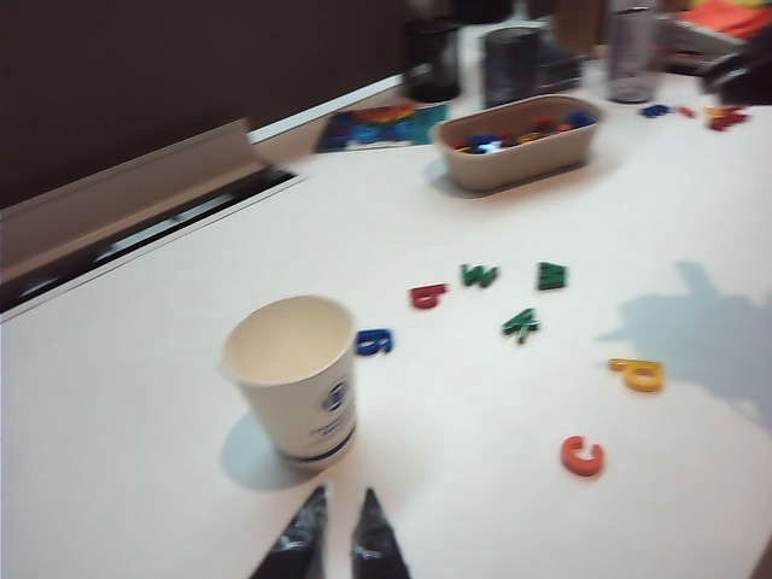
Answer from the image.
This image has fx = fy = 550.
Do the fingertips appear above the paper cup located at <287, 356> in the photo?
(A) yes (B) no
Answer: B
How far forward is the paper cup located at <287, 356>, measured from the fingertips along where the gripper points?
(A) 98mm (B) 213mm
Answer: B
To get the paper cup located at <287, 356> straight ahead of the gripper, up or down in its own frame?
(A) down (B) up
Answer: A
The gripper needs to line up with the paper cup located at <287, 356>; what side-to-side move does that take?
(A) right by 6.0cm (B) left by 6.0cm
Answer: B
